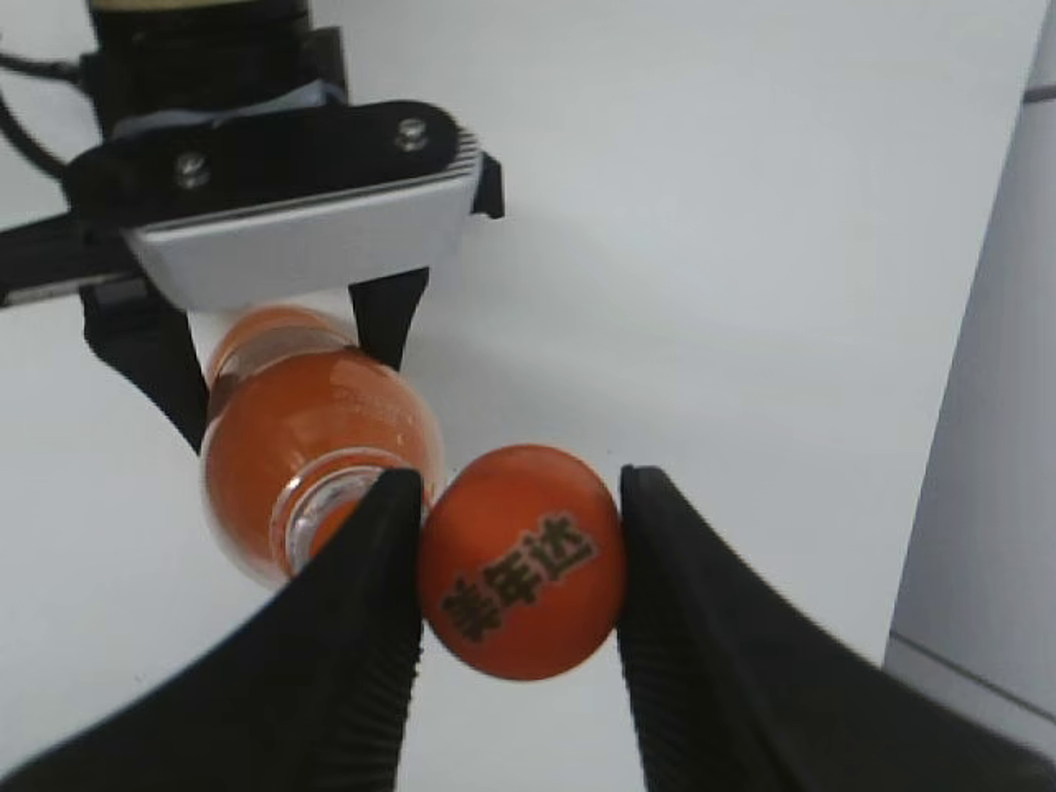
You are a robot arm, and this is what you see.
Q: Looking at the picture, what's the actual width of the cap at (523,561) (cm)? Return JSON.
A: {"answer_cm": 2.7}
